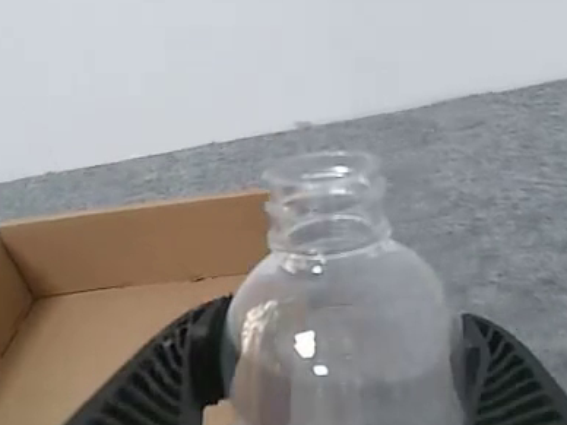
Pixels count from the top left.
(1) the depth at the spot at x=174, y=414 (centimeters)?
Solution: 10.1
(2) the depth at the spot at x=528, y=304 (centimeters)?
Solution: 28.0
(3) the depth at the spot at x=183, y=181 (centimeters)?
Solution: 47.0
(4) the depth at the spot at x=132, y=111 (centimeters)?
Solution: 50.5
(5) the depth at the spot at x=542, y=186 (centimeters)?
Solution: 33.5
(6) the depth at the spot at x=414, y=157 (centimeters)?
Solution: 39.0
